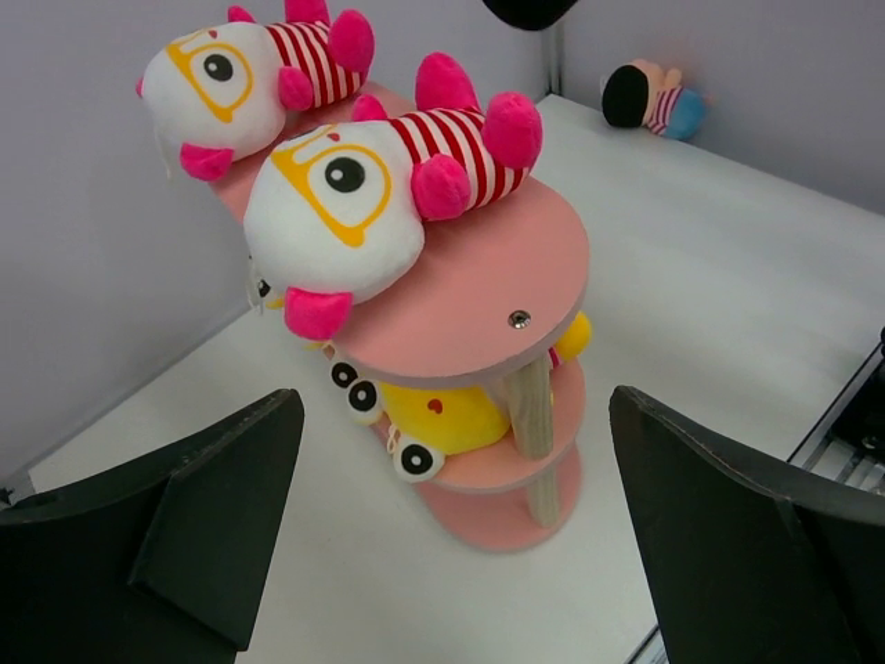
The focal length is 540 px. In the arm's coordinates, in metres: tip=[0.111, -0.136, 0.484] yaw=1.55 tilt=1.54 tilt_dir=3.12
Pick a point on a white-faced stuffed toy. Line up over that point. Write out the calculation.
White-faced stuffed toy: pixel (346, 194)
Where the gripper would land: (556, 656)
Gap right in the picture ~ -0.065 m
Gap up in the picture ~ 0.155 m
Picture right, in the arm's axes = (cos(yaw), sin(yaw)) = (cos(1.55), sin(1.55)) = (0.021, 1.000)
Picture up, in the arm's axes = (-sin(yaw), cos(yaw)) = (-1.000, 0.021)
Move = gap right * picture right + gap up * picture up = -0.065 * (0.021, 1.000) + 0.155 * (-1.000, 0.021) = (-0.156, -0.062) m
Target = tip + move = (0.111, -0.136) + (-0.156, -0.062) = (-0.045, -0.198) m
Distance to move = sqrt((-0.156)**2 + (-0.062)**2) = 0.168 m
Lined up already (within 0.02 m)? 0.168 >= 0.02, so no
